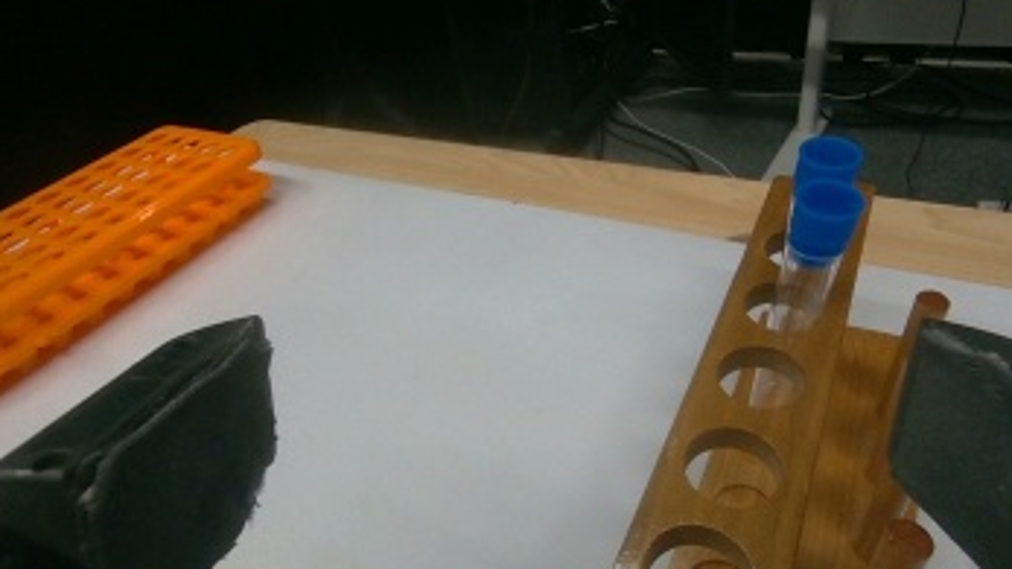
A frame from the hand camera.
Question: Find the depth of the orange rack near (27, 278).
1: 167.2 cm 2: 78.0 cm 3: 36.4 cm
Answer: 3

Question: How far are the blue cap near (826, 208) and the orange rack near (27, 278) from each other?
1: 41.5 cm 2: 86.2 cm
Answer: 1

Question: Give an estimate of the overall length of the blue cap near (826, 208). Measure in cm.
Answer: 2.1 cm.

